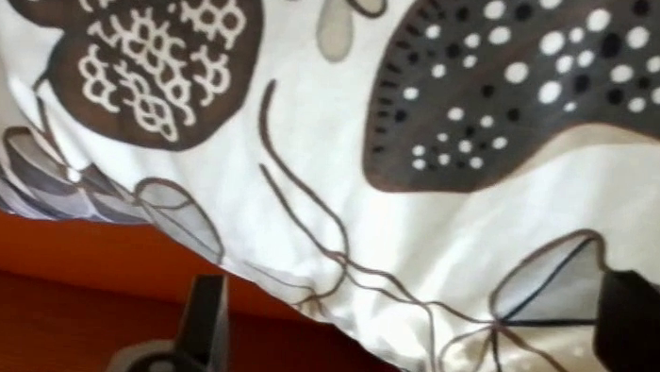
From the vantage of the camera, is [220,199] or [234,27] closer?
[234,27]

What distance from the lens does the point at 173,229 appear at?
0.32 m

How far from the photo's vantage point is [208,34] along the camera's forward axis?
0.25 metres

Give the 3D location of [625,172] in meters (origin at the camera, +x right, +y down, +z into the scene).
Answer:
(0.114, -0.005, 0.276)

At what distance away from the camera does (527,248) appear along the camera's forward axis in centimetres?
28.6

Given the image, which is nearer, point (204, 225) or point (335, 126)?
point (335, 126)

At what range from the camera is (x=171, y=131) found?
0.903ft

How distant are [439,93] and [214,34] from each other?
85 mm

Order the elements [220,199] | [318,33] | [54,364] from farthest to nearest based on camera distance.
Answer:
[54,364] → [220,199] → [318,33]

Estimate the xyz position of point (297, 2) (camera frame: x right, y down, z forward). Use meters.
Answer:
(-0.012, -0.064, 0.244)

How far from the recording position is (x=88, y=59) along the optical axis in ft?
0.88

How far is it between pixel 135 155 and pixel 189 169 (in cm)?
2.4

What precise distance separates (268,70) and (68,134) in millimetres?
93

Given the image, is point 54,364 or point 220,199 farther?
point 54,364

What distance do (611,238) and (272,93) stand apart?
145mm

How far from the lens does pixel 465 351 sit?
1.026ft

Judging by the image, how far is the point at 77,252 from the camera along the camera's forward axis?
452mm

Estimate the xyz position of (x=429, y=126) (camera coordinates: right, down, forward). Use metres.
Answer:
(0.037, -0.022, 0.265)

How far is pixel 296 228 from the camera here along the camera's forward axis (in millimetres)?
300

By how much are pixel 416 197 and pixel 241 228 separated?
0.08 metres

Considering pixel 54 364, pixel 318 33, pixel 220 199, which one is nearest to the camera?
pixel 318 33

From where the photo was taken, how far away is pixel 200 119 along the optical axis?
0.879 feet

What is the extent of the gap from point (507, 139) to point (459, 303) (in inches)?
3.16
